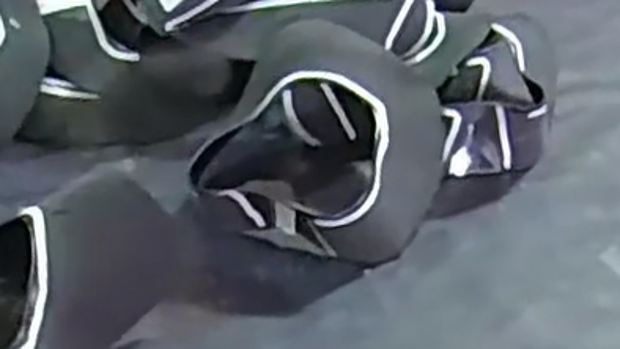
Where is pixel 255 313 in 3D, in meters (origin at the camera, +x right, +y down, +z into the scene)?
(-0.033, 0.086, 0.645)

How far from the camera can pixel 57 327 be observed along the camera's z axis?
1.924 feet

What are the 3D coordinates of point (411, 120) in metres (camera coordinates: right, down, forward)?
(0.072, -0.038, 0.744)

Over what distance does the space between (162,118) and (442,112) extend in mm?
247

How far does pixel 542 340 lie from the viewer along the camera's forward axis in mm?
621

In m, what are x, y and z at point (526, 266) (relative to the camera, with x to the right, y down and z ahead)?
(0.142, 0.060, 0.684)

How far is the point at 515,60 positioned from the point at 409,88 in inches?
5.72

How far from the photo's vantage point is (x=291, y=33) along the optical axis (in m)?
0.800

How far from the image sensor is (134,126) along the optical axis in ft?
2.819

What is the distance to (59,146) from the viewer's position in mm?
840

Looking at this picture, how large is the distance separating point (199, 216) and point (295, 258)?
0.082 metres

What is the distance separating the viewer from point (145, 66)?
88.0 centimetres

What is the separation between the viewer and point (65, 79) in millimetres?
900

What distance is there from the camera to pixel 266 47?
2.640 feet

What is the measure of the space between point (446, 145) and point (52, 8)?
370mm

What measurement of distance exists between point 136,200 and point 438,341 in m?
0.196

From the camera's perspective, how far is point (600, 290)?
26.07 inches
